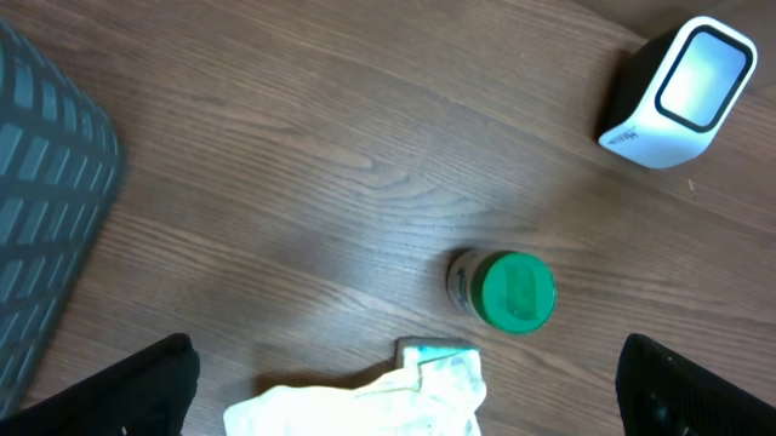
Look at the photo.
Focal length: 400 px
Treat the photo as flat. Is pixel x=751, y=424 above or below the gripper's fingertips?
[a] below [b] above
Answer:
[a]
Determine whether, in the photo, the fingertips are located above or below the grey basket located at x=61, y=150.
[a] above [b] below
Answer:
[b]
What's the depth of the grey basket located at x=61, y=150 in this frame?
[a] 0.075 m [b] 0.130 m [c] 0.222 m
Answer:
[c]
